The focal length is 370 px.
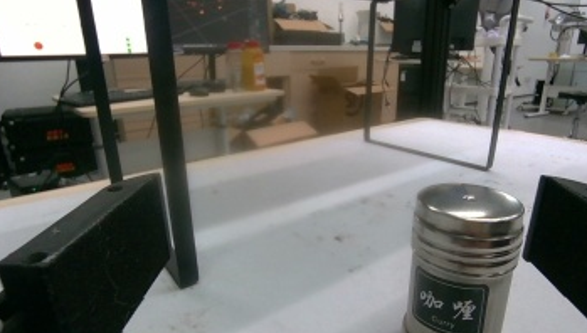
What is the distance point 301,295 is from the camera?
0.214m

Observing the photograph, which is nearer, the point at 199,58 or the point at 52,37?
the point at 52,37

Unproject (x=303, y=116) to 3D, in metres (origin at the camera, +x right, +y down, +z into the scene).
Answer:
(0.088, -0.414, 3.072)

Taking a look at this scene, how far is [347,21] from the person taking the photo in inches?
128.21

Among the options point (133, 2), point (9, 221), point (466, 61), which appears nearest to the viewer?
point (9, 221)

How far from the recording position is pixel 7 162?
92.37 inches

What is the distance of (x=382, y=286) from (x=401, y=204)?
0.433 ft

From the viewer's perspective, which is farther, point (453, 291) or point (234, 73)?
point (234, 73)

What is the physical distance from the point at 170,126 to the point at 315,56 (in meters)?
2.995

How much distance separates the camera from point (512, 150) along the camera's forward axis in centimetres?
50.3

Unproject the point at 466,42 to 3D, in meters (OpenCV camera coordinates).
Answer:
(1.106, -0.789, 2.288)

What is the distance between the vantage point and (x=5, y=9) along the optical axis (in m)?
1.287

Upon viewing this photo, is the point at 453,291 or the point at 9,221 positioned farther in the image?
the point at 9,221

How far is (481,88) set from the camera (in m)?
2.510

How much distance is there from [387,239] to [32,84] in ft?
10.384

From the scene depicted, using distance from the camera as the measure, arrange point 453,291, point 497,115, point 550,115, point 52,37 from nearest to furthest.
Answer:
1. point 453,291
2. point 497,115
3. point 52,37
4. point 550,115

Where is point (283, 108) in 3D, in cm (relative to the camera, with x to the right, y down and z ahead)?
(-7.8, -46.6, 296.6)

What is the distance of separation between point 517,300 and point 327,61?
121.17 inches

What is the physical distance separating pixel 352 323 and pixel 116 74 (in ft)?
8.851

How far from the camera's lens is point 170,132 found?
19.3cm

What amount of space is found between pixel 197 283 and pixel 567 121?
4731 millimetres

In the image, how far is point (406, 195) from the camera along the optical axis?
0.353 metres

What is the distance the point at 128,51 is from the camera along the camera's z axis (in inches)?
60.29
